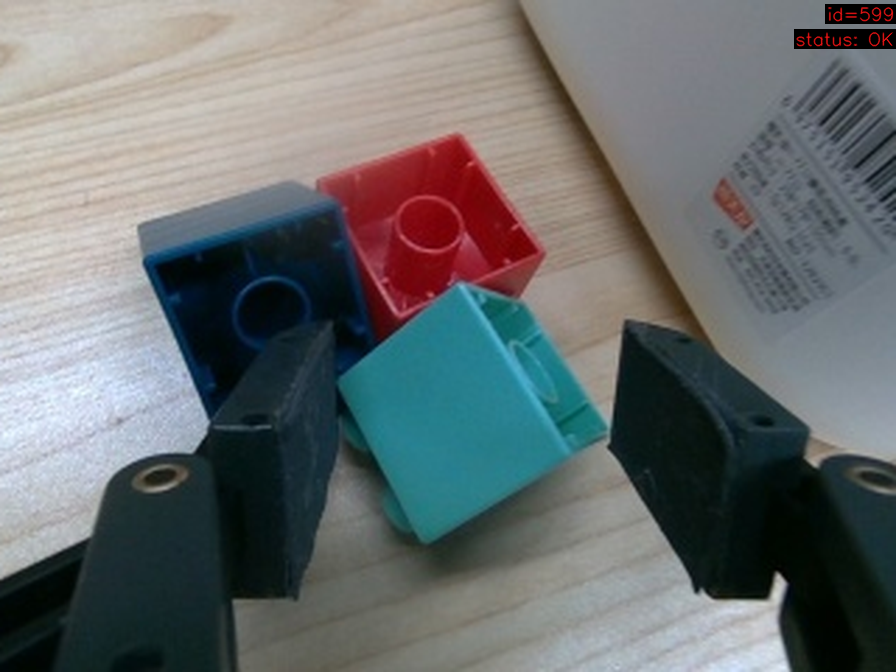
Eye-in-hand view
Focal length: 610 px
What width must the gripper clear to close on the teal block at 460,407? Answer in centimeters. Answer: It's about 3.3 centimetres across.
